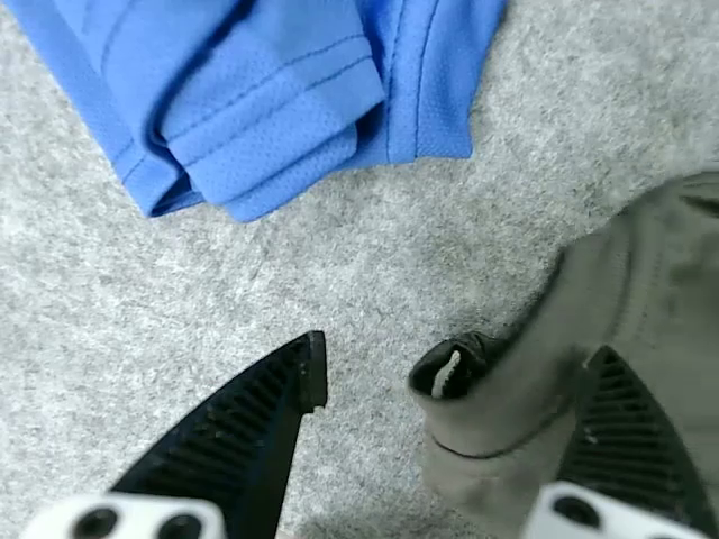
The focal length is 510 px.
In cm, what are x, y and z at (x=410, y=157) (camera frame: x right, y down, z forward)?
(1.7, -2.8, 13.5)

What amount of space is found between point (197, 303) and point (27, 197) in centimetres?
6.0

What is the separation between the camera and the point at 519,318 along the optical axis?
0.173 m

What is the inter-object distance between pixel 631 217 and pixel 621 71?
0.141 feet

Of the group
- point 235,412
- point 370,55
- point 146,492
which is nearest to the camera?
point 146,492

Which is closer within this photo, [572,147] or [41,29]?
[41,29]

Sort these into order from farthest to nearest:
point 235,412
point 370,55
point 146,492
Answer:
point 370,55
point 235,412
point 146,492

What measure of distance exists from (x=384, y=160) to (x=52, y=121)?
0.315ft

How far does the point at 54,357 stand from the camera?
17.7cm

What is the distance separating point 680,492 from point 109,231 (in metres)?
0.156

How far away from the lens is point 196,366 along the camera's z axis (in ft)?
0.585

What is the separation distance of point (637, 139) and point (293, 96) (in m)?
0.110

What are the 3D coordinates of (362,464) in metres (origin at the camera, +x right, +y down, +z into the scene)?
(0.006, 0.075, 0.191)

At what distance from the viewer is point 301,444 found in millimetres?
188

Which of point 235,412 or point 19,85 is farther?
point 19,85

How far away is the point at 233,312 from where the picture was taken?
0.171 metres

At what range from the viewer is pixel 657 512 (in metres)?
0.074

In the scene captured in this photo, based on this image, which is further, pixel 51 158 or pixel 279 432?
pixel 51 158

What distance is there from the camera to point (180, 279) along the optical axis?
0.166 metres

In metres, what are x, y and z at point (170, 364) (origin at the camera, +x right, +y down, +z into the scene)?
(-0.061, 0.035, 0.178)

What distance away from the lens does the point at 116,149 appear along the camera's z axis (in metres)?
0.139

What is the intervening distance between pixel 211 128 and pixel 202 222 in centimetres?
6.2

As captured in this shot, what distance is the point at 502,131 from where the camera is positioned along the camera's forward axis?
0.494 feet
